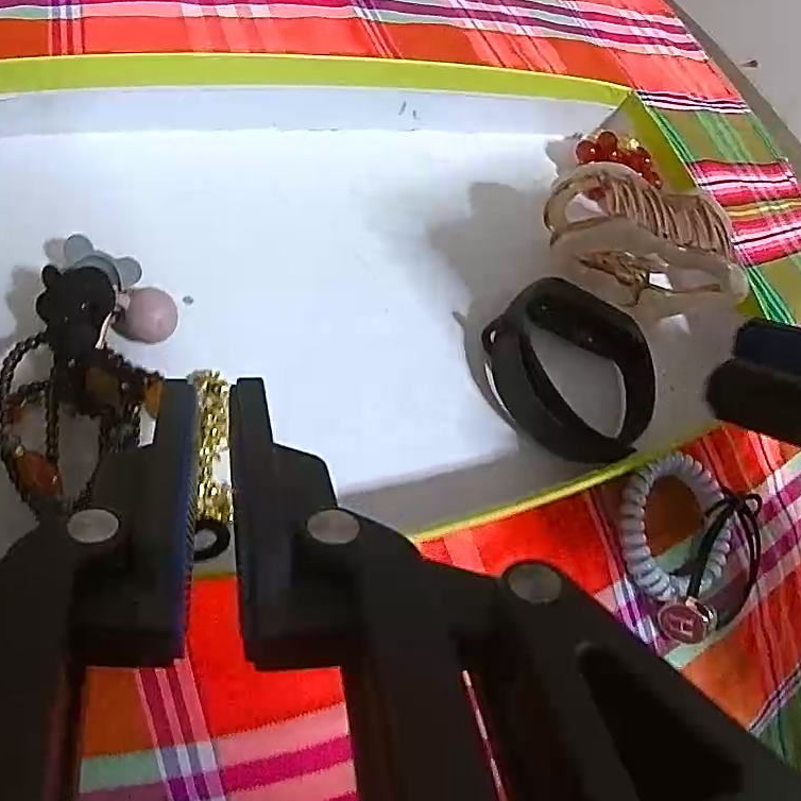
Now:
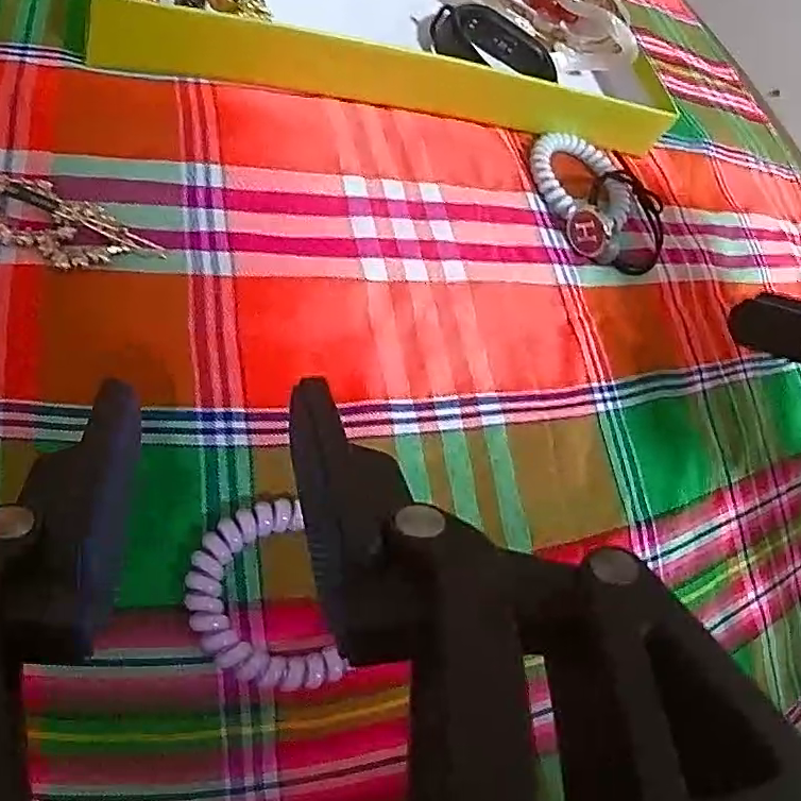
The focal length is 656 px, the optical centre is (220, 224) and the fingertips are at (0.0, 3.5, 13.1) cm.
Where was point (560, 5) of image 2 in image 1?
[653, 258]
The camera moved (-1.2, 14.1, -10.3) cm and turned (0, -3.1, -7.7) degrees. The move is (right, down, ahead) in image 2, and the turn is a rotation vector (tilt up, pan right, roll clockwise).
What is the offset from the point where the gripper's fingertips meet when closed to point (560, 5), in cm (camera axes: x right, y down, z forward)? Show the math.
Match in image 1: (653, 258)
Lens distortion: too large to triangulate
Depth ≈ 28.2 cm
Right of the camera ≈ 17.0 cm
Down from the camera ≈ -10.9 cm
Offset = (right, down, depth) − fingertips = (17.0, -10.9, 28.2) − (0.0, 3.5, 13.1) = (17.0, -14.4, 15.1) cm
Between the fingers? no
